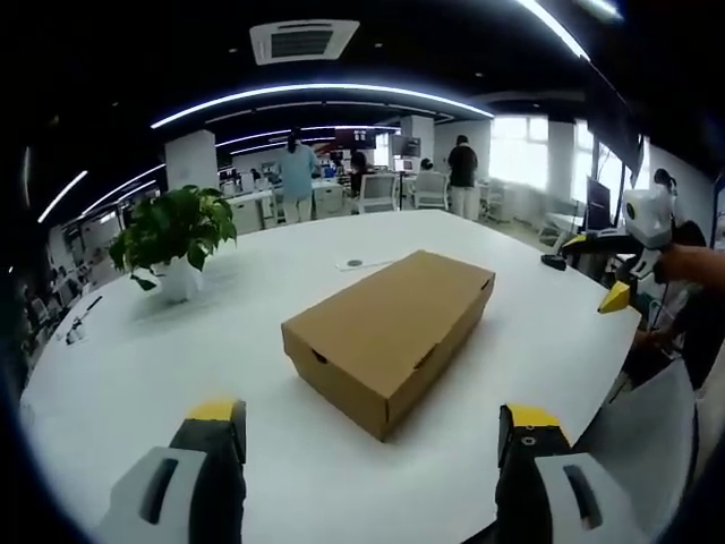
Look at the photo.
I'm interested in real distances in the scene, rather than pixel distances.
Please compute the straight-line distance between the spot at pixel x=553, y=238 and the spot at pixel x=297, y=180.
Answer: 2872 millimetres.
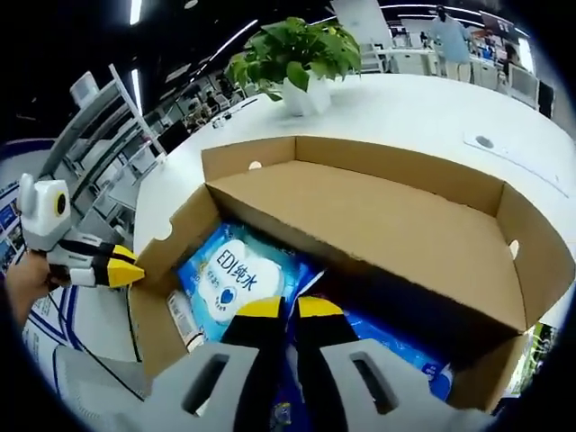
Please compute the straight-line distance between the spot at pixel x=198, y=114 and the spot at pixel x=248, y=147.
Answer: 5312 millimetres.
